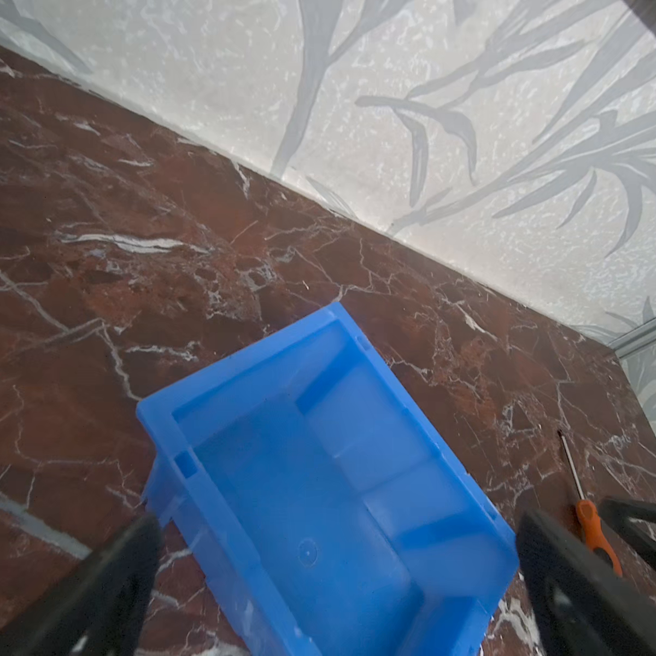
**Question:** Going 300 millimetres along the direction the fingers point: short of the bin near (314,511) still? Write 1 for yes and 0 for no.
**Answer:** 0

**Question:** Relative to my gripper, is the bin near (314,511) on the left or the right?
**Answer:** Left.

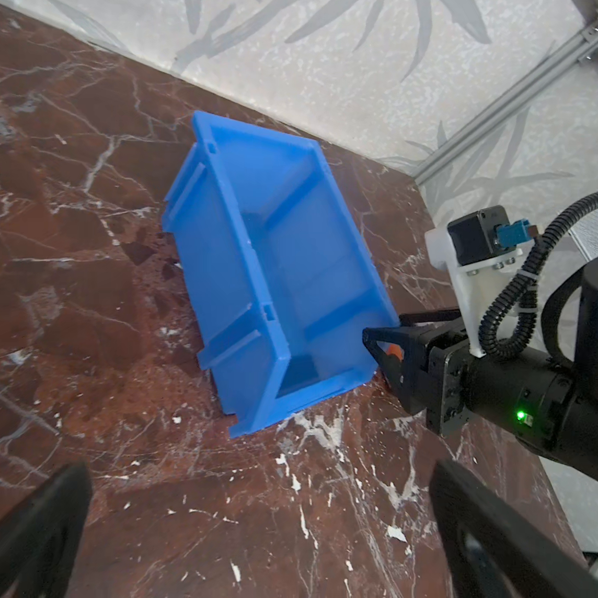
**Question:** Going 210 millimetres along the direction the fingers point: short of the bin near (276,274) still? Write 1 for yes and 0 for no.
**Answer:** 1

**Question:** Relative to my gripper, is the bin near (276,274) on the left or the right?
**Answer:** Right.

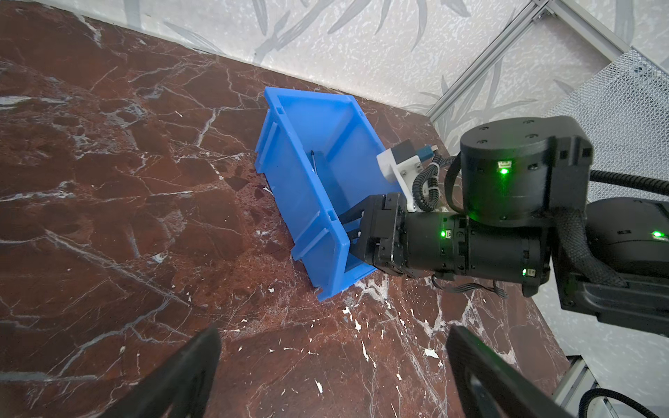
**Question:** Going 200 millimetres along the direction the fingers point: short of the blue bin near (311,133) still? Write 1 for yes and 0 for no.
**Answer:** 1

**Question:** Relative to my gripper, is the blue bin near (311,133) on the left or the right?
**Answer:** Left.

